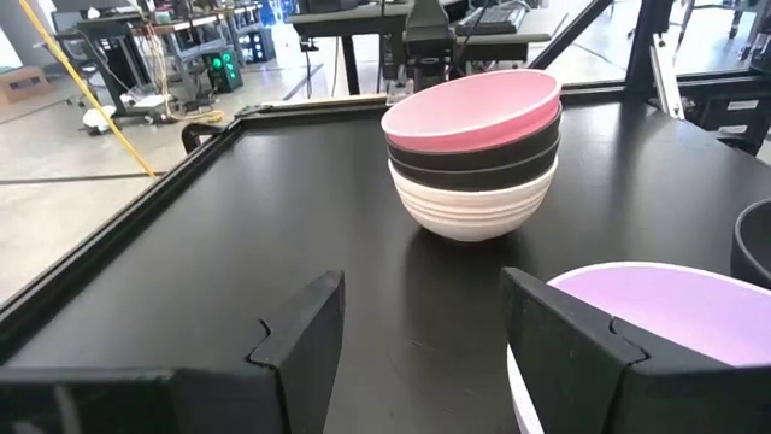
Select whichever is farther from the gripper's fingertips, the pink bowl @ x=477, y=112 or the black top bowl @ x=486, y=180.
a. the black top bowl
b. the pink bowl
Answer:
b.
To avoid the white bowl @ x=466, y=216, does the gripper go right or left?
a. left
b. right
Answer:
a.
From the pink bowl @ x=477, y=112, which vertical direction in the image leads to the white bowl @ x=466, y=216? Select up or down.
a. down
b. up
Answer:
a.
